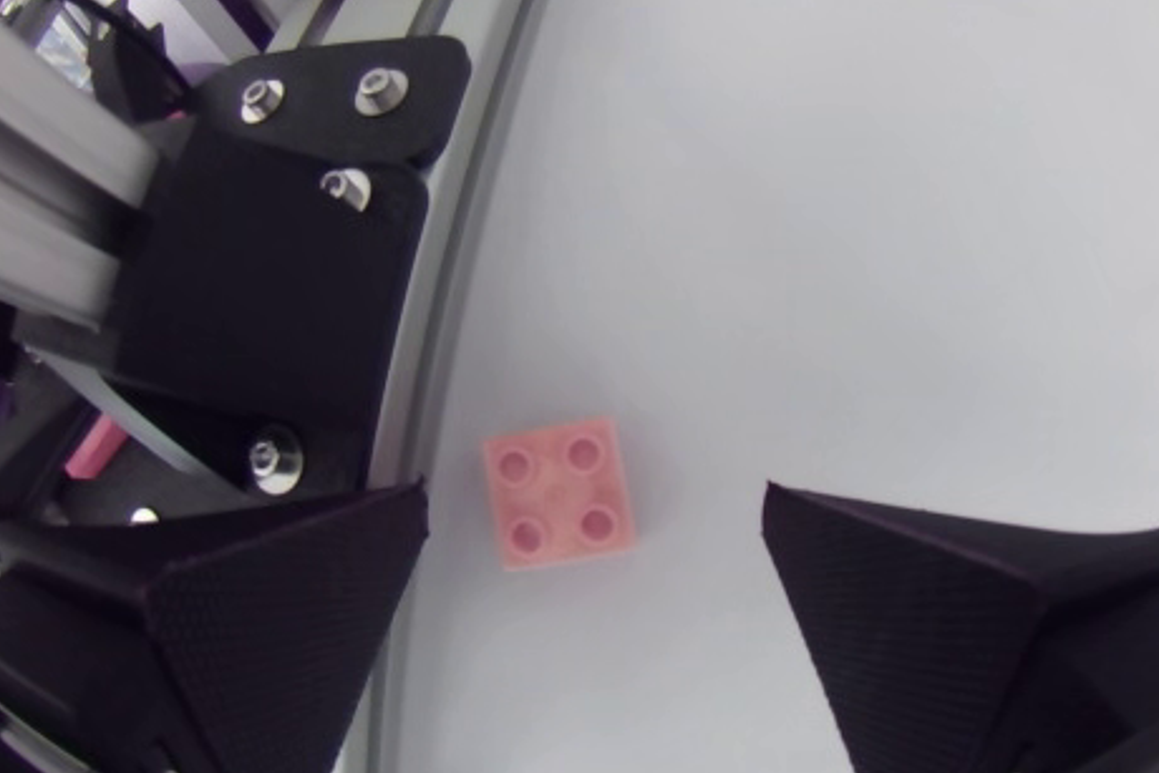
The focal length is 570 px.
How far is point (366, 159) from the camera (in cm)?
12.1
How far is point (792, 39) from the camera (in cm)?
17.5
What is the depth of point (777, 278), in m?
0.156
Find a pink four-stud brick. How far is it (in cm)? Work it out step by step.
Location: (555, 469)
Edges: (545, 428), (570, 559)
Apparent size = sqrt((570 - 545)^2 + (559 - 428)^2) = 133 px
True size ≈ 3.1 cm
Distance from the camera = focal length * true size / apparent size = 570 * 3.1 / 133 = 13.3 cm
